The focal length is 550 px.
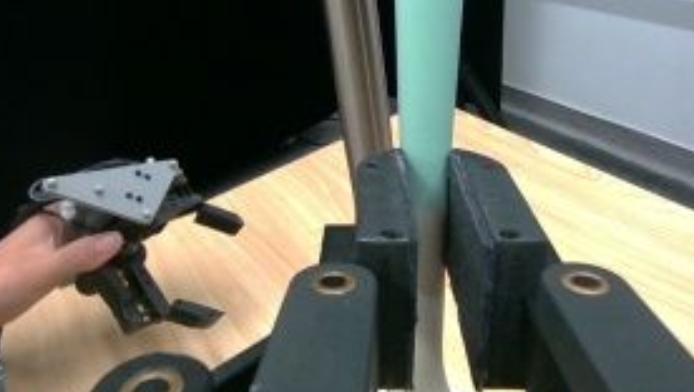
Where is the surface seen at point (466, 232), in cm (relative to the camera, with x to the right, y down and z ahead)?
(1.9, 0.6, 8.6)

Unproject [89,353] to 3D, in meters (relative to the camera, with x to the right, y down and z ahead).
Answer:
(-0.223, 0.136, 0.496)

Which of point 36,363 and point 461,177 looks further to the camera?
point 36,363

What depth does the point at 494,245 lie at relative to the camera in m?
0.074

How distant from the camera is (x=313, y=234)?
22.99 inches

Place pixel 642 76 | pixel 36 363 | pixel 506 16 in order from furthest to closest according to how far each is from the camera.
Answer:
1. pixel 506 16
2. pixel 642 76
3. pixel 36 363

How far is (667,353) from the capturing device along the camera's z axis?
0.056 metres

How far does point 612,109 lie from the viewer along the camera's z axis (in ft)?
5.162

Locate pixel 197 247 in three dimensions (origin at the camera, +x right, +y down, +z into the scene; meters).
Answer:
(-0.158, 0.054, 0.597)

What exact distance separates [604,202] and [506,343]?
0.529 m

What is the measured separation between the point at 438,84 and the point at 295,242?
0.499 metres

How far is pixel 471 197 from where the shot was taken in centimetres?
8.8

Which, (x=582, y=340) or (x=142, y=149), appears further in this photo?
(x=142, y=149)

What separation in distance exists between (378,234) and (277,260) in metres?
0.494

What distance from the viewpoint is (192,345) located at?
487 millimetres

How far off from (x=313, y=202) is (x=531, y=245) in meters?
0.561

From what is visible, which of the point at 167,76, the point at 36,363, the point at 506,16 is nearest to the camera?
the point at 36,363

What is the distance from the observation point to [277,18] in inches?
52.03

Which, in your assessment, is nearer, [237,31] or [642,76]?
[237,31]

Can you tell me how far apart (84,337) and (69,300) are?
6.4 cm

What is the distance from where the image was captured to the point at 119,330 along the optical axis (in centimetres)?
51.2

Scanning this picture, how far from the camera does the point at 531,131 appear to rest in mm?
1760

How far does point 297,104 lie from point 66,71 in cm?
55.5
